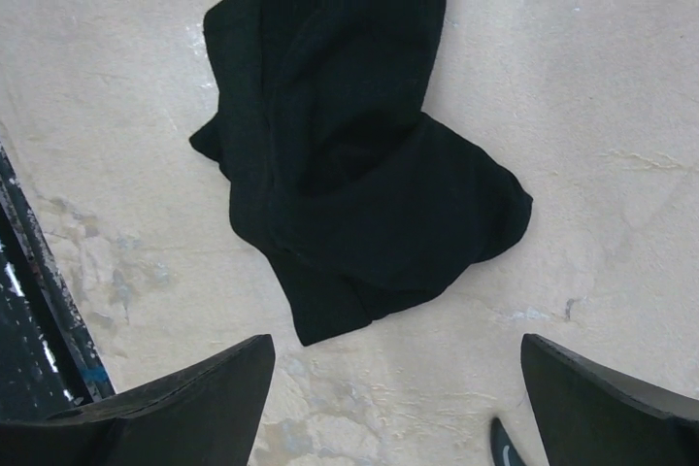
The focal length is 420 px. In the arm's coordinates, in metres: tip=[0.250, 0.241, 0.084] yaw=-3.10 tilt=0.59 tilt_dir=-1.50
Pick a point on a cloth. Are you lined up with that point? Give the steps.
Cloth: at (376, 203)
Where the gripper would land: (398, 291)
Error right in the picture: about -0.008 m
Error up in the picture: about 0.046 m
Picture right, in the arm's axes = (cos(yaw), sin(yaw)) = (cos(-3.10), sin(-3.10)) = (-0.999, -0.042)
Picture up, in the arm's axes = (-sin(yaw), cos(yaw)) = (0.042, -0.999)
Move = error right * picture right + error up * picture up = -0.008 * (-0.999, -0.042) + 0.046 * (0.042, -0.999) = (0.010, -0.046) m
Goal = tip + move = (0.250, 0.241) + (0.010, -0.046) = (0.260, 0.195) m
Length of the move = sqrt(0.010^2 + (-0.046)^2) = 0.047 m
Lined up (within 0.02 m)? 0.047 >= 0.02, so no
